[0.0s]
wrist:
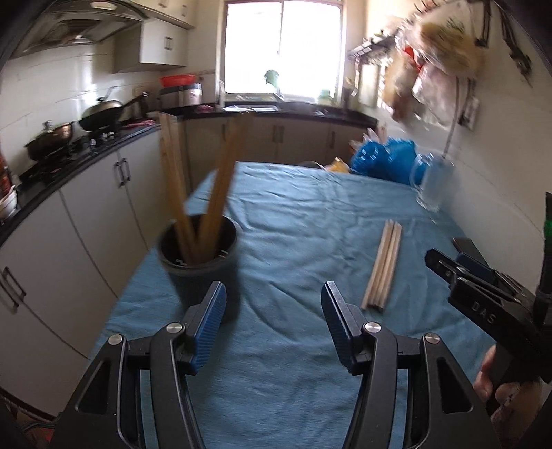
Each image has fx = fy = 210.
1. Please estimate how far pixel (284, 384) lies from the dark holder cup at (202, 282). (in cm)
13.0 cm
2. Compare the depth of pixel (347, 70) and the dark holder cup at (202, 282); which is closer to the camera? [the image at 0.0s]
the dark holder cup at (202, 282)
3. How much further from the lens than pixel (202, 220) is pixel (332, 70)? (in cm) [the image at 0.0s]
131.8 cm
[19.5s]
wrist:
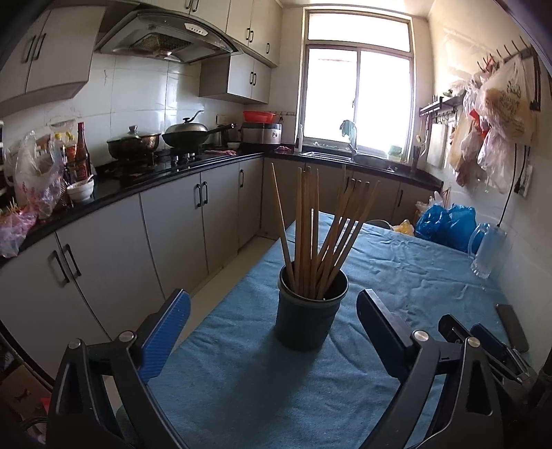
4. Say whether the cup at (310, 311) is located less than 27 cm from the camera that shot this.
yep
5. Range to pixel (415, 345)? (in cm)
5.6 cm
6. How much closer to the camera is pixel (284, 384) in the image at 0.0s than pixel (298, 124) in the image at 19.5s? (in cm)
182.6 cm
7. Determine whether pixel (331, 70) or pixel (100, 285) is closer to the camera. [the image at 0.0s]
pixel (100, 285)
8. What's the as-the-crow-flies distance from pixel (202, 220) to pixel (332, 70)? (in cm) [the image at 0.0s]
209.8 cm
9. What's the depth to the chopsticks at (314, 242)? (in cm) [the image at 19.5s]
26.1 cm
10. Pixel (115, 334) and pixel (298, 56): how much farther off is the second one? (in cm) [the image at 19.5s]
94.8 cm
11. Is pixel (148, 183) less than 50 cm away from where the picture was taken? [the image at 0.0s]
nope
